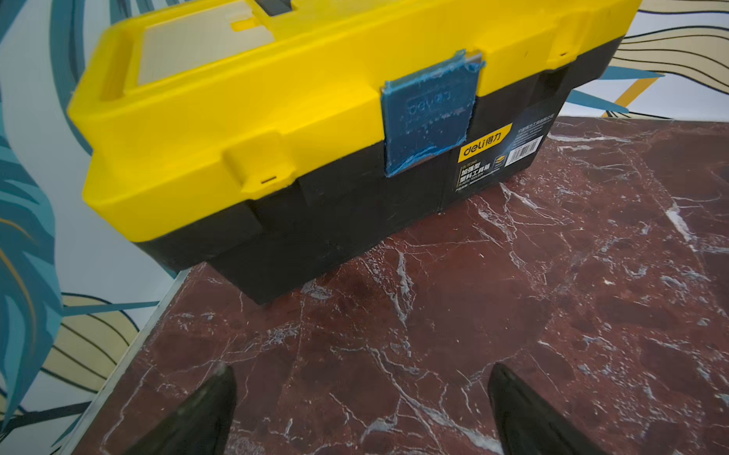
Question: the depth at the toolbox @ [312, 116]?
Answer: It's 12.8cm away.

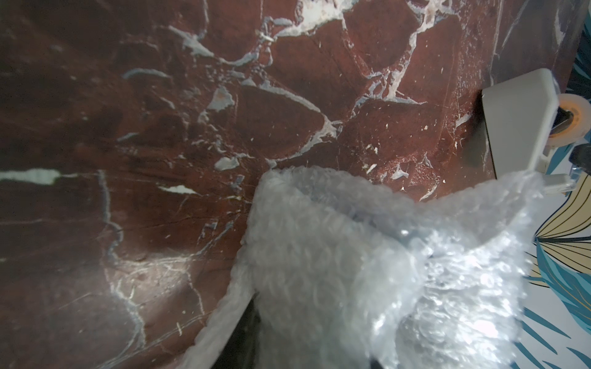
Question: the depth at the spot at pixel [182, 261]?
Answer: It's 11.6cm away.

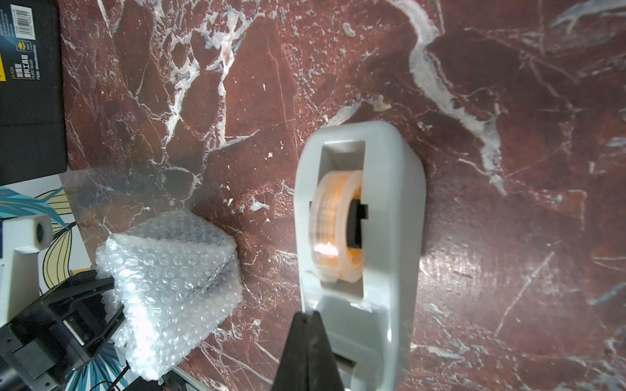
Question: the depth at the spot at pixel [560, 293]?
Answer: It's 13.2cm away.

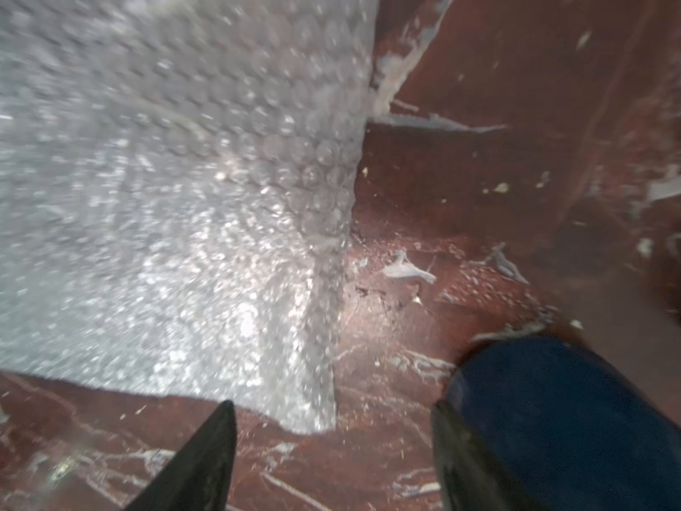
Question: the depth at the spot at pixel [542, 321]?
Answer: It's 14.2cm away.

